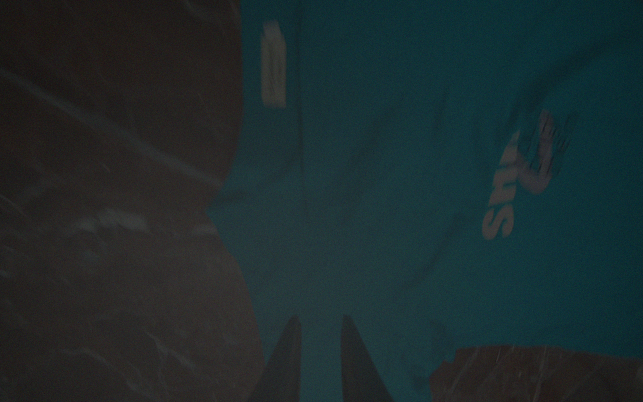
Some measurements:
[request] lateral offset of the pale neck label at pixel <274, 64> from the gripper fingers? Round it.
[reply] 3 centimetres left
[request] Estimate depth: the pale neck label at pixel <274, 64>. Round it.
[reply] 16 centimetres
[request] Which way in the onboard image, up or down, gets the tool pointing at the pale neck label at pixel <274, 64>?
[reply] Up
